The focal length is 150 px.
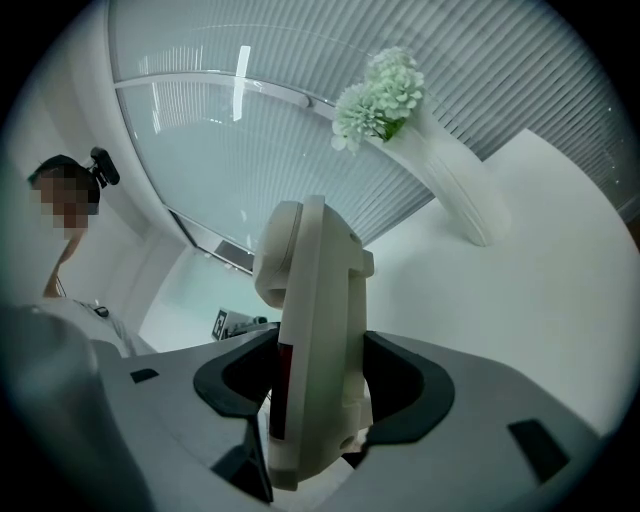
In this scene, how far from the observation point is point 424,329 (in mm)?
224

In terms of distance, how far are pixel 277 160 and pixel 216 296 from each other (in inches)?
67.91

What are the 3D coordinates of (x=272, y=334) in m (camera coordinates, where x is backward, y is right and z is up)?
(-0.089, -0.031, -0.051)

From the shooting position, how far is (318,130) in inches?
13.06

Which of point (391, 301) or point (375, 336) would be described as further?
point (391, 301)

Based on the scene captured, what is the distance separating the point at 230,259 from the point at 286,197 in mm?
1637

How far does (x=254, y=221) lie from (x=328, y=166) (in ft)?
1.642

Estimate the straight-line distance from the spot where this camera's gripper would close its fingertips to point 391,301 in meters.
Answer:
0.298

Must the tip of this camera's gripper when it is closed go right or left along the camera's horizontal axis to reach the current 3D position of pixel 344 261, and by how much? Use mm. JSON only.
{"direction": "right", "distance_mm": 23}

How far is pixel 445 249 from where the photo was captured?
25.3 centimetres

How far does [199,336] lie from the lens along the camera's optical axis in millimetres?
1280

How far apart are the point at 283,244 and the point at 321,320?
0.176ft

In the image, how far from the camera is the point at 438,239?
0.914ft

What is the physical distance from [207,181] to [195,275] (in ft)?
4.907

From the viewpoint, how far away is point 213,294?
5.009ft

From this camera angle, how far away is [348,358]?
9.0 cm

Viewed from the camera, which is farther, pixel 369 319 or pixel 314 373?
pixel 369 319

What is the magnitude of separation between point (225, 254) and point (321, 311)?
211.1 cm

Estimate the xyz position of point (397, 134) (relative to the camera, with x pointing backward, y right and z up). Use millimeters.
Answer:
(-117, 77, 122)

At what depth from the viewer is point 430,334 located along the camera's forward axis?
0.209 meters

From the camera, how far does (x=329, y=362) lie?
0.077 meters

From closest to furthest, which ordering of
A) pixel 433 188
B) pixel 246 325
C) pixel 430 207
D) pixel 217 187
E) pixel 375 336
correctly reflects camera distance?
pixel 375 336
pixel 433 188
pixel 246 325
pixel 430 207
pixel 217 187

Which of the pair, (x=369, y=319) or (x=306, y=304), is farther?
(x=369, y=319)

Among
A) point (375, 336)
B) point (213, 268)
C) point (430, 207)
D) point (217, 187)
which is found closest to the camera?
point (375, 336)

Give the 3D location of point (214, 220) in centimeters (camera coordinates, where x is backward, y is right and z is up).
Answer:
(-86.4, -70.0, 23.5)

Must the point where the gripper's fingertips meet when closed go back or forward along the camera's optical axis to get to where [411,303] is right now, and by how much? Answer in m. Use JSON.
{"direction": "forward", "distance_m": 0.174}

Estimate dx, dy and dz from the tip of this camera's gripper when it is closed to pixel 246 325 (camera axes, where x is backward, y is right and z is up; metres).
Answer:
(-0.136, -0.127, -0.072)
